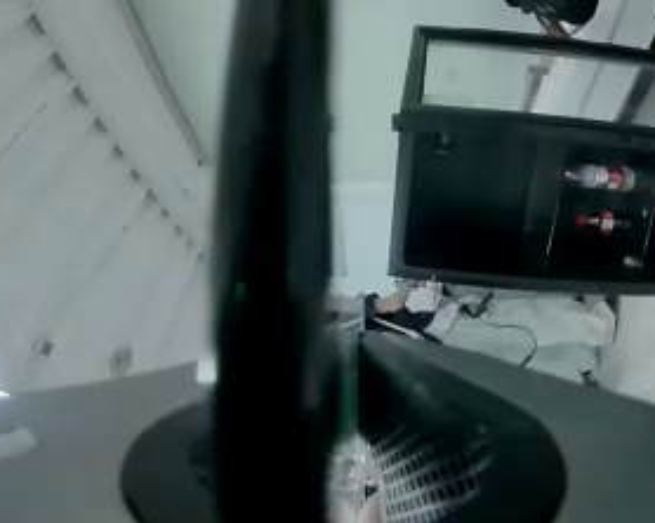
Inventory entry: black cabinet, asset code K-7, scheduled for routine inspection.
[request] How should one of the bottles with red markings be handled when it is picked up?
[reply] Grip it gently but securely around its body and avoid squeezing it hard.
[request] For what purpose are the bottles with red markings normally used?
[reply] Holding liquids
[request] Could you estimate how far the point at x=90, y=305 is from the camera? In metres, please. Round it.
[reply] The camera is 2.3 metres from the point at x=90, y=305.
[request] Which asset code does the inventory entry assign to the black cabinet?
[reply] The asset code assigned to the black cabinet is K-7.
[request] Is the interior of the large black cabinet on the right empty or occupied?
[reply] Occupied
